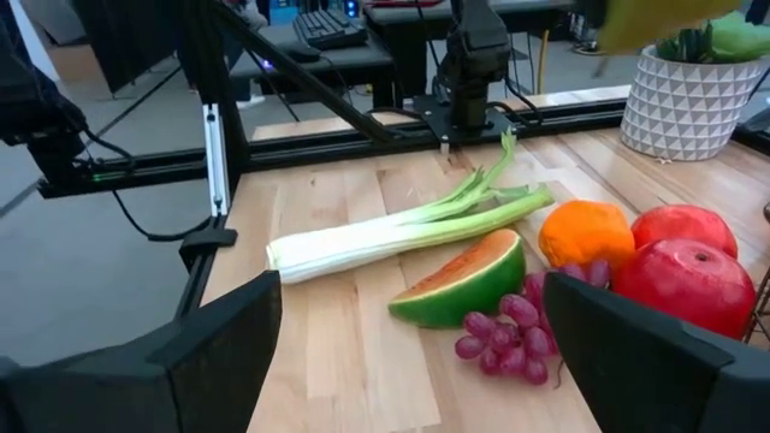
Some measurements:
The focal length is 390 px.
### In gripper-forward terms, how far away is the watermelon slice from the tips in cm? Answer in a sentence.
That'd be 18.1 centimeters.

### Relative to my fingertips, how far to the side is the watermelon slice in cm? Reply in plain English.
7.0 centimeters to the right to line up with the watermelon slice.

